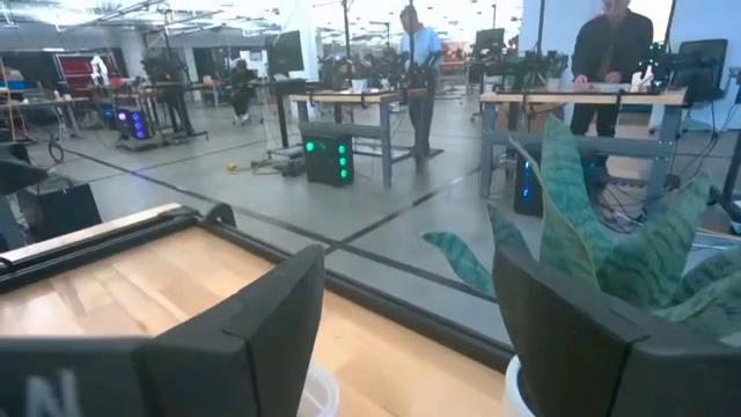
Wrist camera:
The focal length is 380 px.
How far laterally do the gripper fingers have to travel to be aligned with the green leaf at 469,270? For the green leaf at 469,270: 1.4 in right.
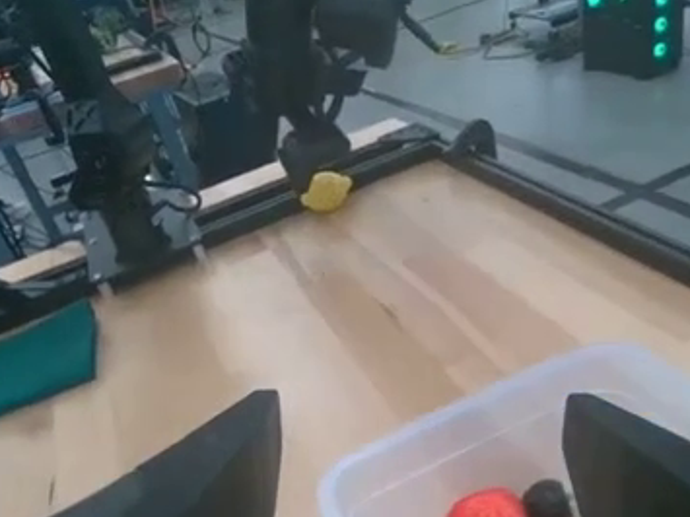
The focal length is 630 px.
How far laterally do the gripper fingers have to travel to be aligned with the dark berry at 547,500? For the dark berry at 547,500: 3.3 in right.
